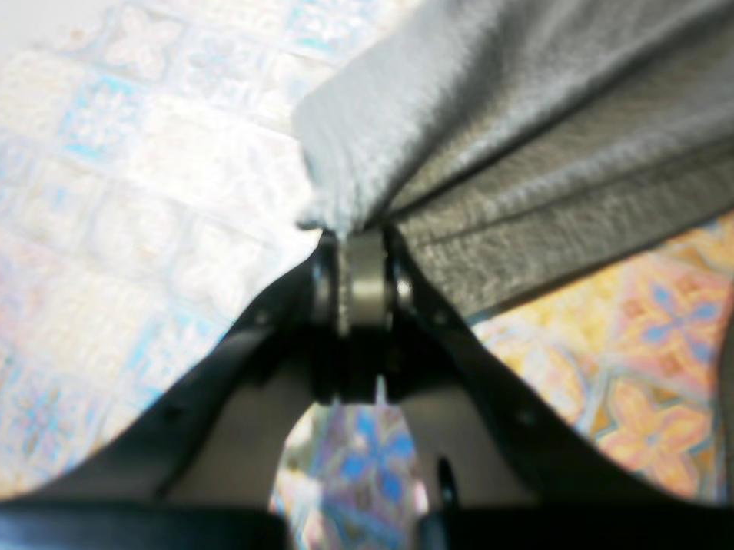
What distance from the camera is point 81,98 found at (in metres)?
0.433

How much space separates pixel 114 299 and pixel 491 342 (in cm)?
33.2

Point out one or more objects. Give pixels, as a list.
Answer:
- t-shirt (552, 114)

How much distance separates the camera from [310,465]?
1.048 ft

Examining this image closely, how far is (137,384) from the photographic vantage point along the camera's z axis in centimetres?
35.3

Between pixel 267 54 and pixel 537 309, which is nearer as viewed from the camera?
pixel 537 309

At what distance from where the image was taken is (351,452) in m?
0.319

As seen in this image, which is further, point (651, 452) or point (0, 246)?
point (0, 246)

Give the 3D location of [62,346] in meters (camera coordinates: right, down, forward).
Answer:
(-0.276, 0.065, 0.372)

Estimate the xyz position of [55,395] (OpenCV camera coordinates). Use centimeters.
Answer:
(-27.5, 10.7, 36.2)

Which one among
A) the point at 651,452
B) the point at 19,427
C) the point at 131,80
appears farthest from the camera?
the point at 131,80

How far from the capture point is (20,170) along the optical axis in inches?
16.67

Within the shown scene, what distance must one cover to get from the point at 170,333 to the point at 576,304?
0.337 meters

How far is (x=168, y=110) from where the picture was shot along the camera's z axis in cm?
41.4

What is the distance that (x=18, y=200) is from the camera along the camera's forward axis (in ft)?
1.362

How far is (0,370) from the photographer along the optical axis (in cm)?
37.6

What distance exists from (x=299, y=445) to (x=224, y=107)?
1.047 feet

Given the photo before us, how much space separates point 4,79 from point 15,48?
4.1 centimetres
